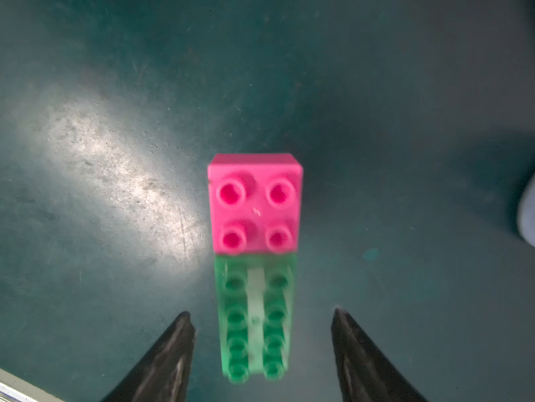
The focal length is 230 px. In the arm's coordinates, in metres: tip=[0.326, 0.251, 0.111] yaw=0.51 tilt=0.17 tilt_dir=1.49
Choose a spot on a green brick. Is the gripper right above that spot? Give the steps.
Green brick: at (255, 278)
Spot straight below the gripper: (258, 324)
Offset right in the picture: about 0.000 m
Offset up in the picture: about 0.022 m
Picture right, in the arm's axes = (cos(yaw), sin(yaw)) = (cos(0.51), sin(0.51)) = (0.873, 0.488)
Picture up, in the arm's axes = (-sin(yaw), cos(yaw)) = (-0.488, 0.873)
Move = offset right * picture right + offset up * picture up = 0.000 * (0.873, 0.488) + 0.022 * (-0.488, 0.873) = (-0.011, 0.019) m
Target = tip + move = (0.326, 0.251) + (-0.011, 0.019) = (0.315, 0.270) m
Distance to move = sqrt((-0.011)^2 + 0.019^2) = 0.022 m
Lined up (within 0.02 m)? 0.022 >= 0.02, so no
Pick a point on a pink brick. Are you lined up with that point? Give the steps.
Pink brick: at (253, 182)
Spot straight below the gripper: (258, 324)
Offset right in the picture: about -0.002 m
Offset up in the picture: about 0.058 m
Picture right, in the arm's axes = (cos(yaw), sin(yaw)) = (cos(0.51), sin(0.51)) = (0.873, 0.488)
Picture up, in the arm's axes = (-sin(yaw), cos(yaw)) = (-0.488, 0.873)
Move = offset right * picture right + offset up * picture up = -0.002 * (0.873, 0.488) + 0.058 * (-0.488, 0.873) = (-0.030, 0.050) m
Target = tip + move = (0.326, 0.251) + (-0.030, 0.050) = (0.296, 0.301) m
Distance to move = sqrt((-0.030)^2 + 0.050^2) = 0.058 m
Lined up (within 0.02 m)? 0.058 >= 0.02, so no
